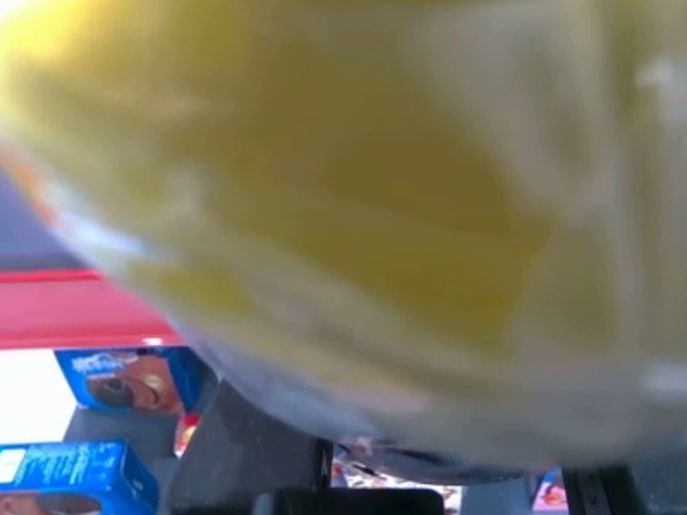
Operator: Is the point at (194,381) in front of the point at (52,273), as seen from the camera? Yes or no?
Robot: no
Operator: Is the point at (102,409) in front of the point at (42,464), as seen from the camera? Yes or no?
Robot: no
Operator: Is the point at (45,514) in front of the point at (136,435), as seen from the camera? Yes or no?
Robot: yes
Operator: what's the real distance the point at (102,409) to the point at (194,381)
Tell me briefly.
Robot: Around 0.127m, point to point.
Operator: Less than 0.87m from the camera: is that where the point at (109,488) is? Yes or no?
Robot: yes
